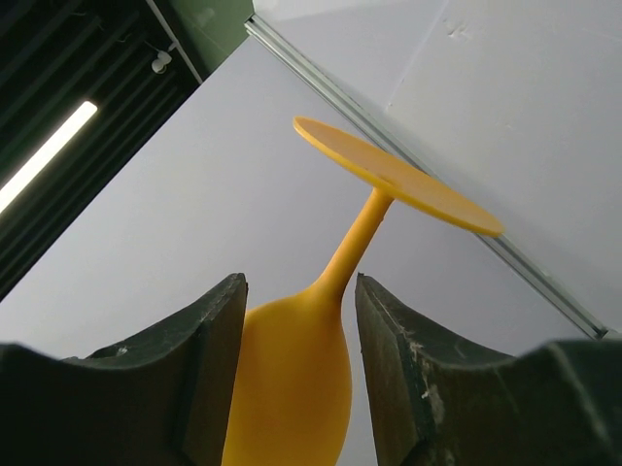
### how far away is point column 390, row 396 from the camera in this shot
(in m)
0.090 meters.

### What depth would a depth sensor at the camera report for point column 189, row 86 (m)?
2.694 meters.

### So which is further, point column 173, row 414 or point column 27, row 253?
Point column 27, row 253.

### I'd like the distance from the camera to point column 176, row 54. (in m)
2.309 meters.

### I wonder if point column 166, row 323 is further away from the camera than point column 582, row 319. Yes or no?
No.

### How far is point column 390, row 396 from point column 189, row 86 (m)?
2.954 meters.

